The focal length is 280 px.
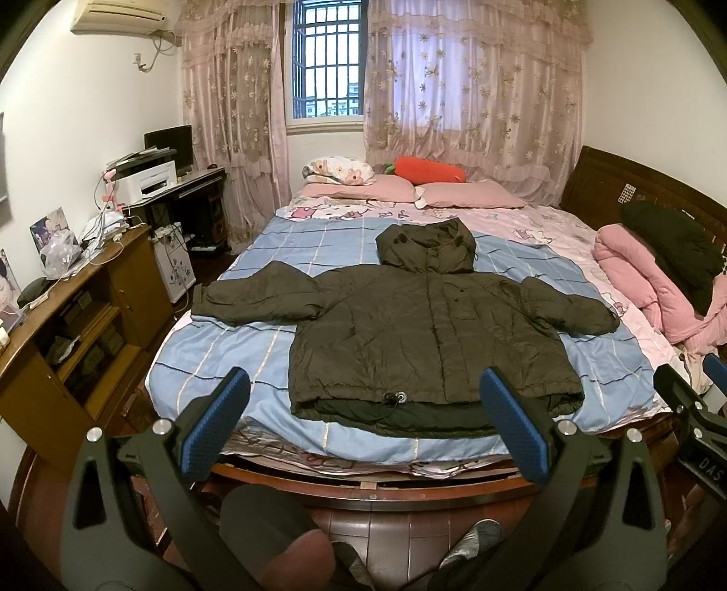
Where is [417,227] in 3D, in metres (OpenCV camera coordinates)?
(0.191, -0.216, 0.966)

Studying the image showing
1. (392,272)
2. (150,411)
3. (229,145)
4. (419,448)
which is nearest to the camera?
(419,448)

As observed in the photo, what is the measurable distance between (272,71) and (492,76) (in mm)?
1512

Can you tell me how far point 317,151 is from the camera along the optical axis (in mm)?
1807

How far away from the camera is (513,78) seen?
4.335 ft

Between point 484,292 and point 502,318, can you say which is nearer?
point 502,318

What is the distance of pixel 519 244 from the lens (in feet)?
3.51

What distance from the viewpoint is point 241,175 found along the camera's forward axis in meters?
1.77

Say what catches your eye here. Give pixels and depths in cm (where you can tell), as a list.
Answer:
- dark olive hooded padded jacket (423, 328): 62.1 cm
- wooden cabinet (68, 328)
- orange cushion (432, 171): 168.8 cm
- bed (218, 359): 53.9 cm

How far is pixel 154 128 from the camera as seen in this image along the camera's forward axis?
133.3cm

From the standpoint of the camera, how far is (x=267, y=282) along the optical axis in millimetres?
701

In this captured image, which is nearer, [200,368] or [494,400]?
[494,400]

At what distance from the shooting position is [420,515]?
25.03 inches

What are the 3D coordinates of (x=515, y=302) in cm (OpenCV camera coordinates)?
(41.2, 4.0, 67.8)

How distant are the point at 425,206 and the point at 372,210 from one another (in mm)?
295

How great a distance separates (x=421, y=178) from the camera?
168.8 centimetres

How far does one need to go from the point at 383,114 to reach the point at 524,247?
124.1 centimetres

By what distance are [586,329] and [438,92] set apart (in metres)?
1.67
